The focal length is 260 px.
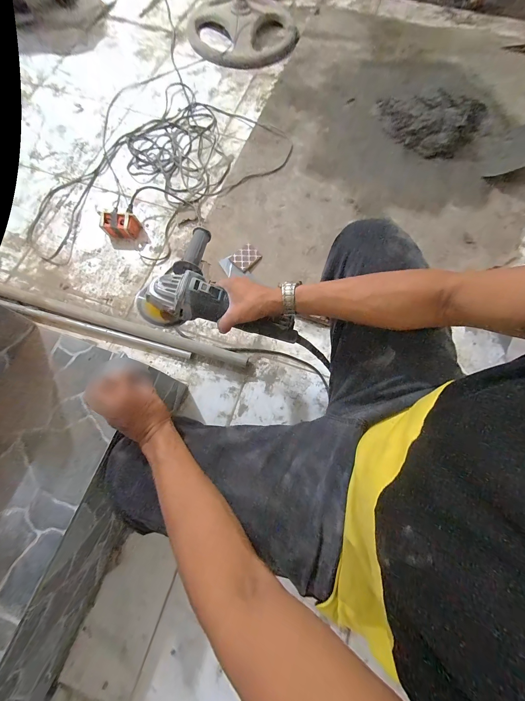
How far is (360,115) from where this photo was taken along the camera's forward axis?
40.04 inches

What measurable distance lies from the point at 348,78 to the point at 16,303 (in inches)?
57.75

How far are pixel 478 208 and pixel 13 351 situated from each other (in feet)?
4.46

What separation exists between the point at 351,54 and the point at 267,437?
5.200ft

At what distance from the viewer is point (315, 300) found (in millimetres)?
410

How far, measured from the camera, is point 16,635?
0.40 meters

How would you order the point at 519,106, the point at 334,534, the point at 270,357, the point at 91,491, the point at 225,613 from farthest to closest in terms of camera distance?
the point at 519,106 → the point at 270,357 → the point at 91,491 → the point at 334,534 → the point at 225,613

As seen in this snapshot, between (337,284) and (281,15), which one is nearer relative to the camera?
(337,284)

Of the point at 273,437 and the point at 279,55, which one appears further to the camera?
the point at 279,55

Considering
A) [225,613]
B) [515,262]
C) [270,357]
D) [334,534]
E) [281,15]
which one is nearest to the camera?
[225,613]

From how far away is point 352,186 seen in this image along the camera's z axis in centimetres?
93.9

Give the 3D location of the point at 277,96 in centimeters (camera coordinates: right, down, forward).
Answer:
(5.8, -98.8, 102.6)

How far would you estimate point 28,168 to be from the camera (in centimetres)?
93.7

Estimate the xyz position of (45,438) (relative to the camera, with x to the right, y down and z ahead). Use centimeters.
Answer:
(-36.3, 14.7, 44.1)

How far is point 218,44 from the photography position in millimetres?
1132

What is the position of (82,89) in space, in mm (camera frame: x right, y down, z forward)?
(-718, -1037, 1049)

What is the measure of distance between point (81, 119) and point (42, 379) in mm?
1111

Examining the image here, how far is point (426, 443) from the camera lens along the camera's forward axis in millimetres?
268

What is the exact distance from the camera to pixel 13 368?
0.46 meters

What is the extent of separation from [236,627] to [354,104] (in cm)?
148.0

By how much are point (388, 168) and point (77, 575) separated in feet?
4.71

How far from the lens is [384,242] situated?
17.53 inches

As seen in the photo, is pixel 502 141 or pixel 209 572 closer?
pixel 209 572
